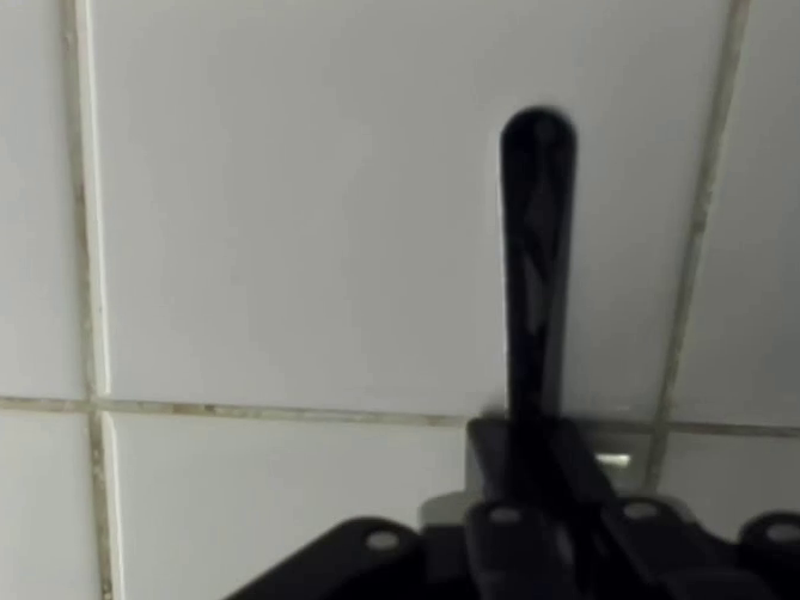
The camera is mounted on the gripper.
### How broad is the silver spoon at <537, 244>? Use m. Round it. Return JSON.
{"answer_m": 0.01}

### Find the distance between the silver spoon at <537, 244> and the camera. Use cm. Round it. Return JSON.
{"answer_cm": 15}

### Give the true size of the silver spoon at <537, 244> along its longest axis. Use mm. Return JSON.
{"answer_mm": 56}

